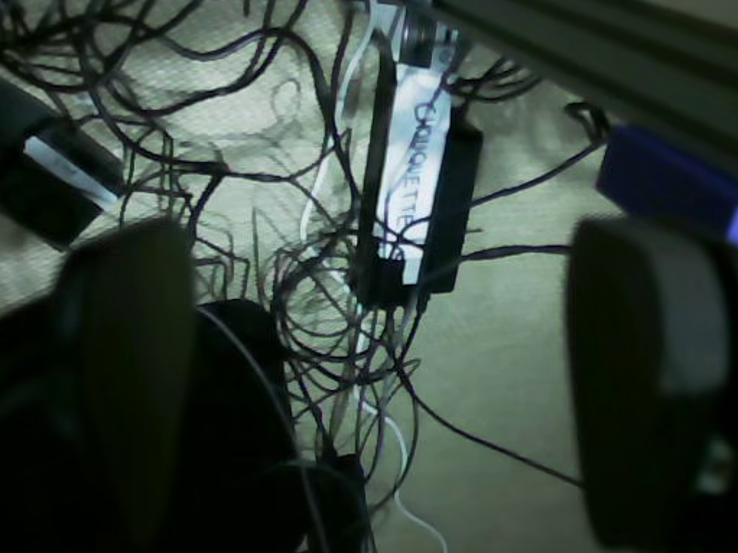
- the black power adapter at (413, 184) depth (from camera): 882 mm.
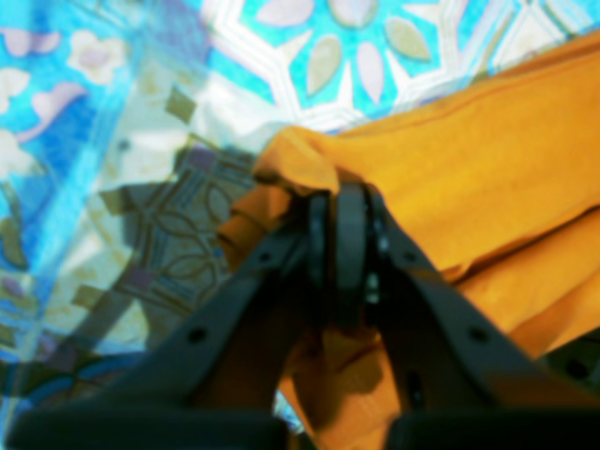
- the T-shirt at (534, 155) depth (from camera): 121 mm.
